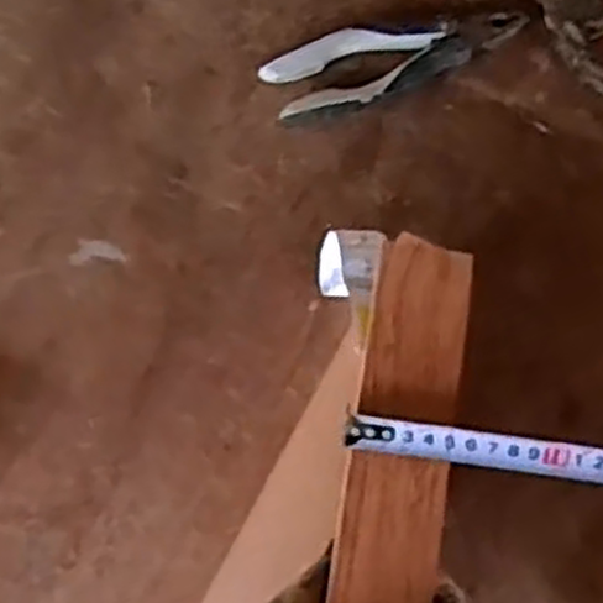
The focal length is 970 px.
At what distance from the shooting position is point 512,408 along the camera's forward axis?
2.082 feet

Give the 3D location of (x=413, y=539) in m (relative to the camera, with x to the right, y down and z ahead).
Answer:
(0.052, 0.110, 0.447)

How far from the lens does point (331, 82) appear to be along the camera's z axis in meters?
0.708

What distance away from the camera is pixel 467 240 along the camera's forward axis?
0.674 metres

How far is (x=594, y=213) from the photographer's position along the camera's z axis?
67.5 cm

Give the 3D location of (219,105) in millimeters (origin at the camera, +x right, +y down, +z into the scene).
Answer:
(-59, -139, 695)

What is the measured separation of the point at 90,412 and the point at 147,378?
42 millimetres

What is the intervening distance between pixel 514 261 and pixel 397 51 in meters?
0.172

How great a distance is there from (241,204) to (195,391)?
0.134 meters

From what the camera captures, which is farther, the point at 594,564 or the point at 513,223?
the point at 513,223

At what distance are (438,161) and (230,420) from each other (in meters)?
0.237

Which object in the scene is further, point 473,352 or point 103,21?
point 103,21

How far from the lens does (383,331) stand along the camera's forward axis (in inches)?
19.09

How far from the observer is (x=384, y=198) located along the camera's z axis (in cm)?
68.3

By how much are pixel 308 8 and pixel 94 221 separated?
0.224 metres

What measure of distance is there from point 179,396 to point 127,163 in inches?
6.64

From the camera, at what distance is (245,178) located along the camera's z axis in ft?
2.211

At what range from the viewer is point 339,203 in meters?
0.679

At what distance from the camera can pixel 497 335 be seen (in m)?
0.649

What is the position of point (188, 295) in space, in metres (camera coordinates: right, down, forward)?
(-0.075, -0.004, 0.648)
